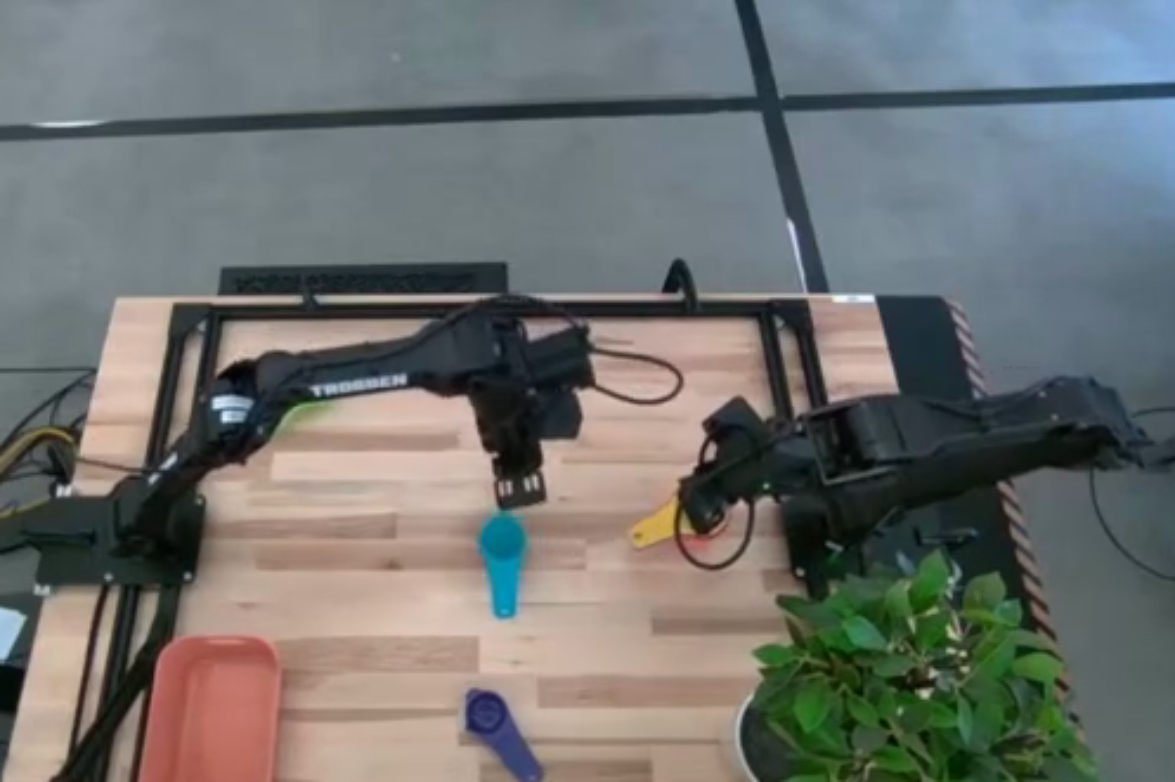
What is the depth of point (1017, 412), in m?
0.69
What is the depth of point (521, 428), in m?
0.83
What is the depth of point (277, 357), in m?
0.71
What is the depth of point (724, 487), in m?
0.82
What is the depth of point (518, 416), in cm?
81.7
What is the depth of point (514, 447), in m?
0.85
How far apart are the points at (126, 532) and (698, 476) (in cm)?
66.5
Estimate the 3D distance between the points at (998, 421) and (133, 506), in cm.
91.0
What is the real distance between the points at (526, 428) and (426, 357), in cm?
18.1
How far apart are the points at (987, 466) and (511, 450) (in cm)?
51.0
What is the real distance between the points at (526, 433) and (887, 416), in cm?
35.9
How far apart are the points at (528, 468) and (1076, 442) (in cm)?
52.6
